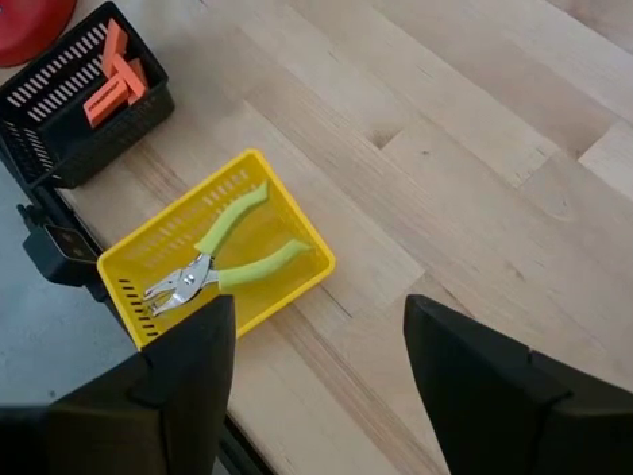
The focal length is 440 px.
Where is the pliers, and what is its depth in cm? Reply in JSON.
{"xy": [185, 282], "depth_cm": 33.4}
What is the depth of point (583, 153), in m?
0.332
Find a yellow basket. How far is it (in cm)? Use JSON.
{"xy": [155, 250], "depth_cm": 35.8}
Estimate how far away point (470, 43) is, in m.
0.370
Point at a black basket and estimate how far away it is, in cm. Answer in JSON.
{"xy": [38, 112], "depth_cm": 43.2}
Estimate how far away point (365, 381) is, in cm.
33.0
